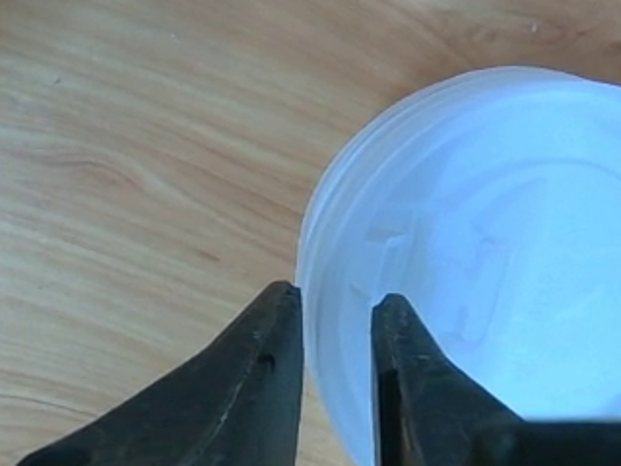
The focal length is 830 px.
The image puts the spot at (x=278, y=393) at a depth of 12.1 cm.
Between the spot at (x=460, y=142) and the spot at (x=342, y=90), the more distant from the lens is the spot at (x=342, y=90).
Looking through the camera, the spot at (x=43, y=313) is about 20.2 cm away.
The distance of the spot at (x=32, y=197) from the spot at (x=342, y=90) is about 7.4 cm.
